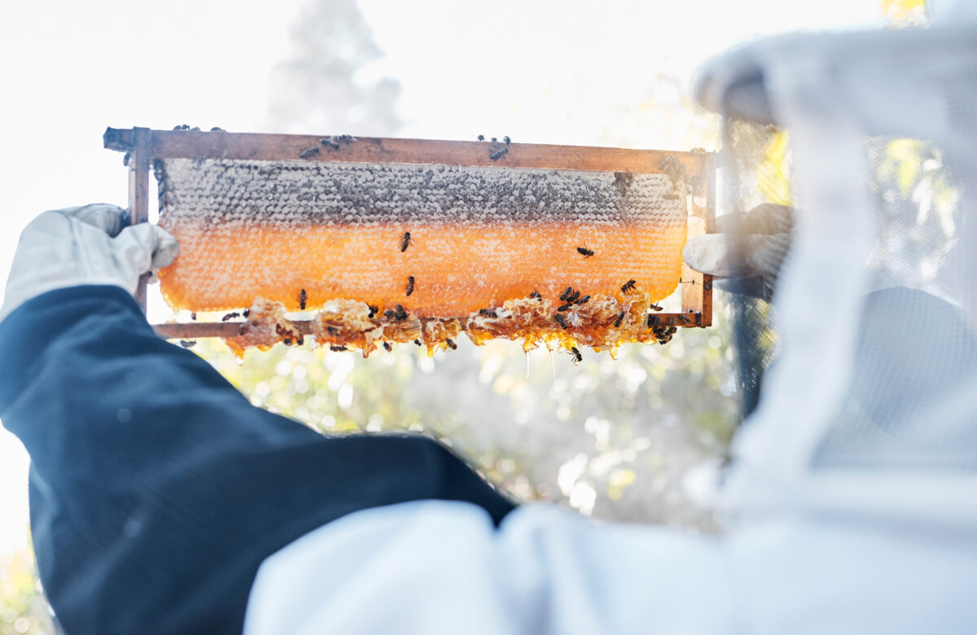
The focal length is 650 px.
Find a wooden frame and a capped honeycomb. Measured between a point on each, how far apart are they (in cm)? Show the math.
Wooden frame: pixel (415, 152), depth ~ 49.9 cm
Capped honeycomb: pixel (440, 248), depth ~ 51.9 cm
Gap in the image plane ~ 7.3 cm
Depth gap = 51.9 - 49.9 = 2.0 cm
Straight-line distance = sqrt(gap in the image plane**2 + depth gap**2) = sqrt(7.3**2 + 2.0**2) = 7.6 cm
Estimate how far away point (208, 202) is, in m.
0.48
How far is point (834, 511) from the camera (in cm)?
18.3
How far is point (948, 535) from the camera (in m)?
0.18
